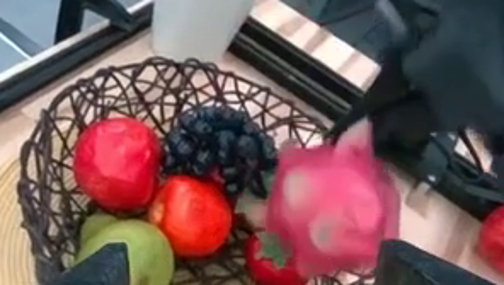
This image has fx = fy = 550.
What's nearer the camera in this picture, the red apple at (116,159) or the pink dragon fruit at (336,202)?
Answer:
pink dragon fruit
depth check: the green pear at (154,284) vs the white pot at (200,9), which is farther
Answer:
white pot
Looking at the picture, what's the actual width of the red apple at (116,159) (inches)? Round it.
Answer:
3
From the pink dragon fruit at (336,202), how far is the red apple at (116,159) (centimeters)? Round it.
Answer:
19
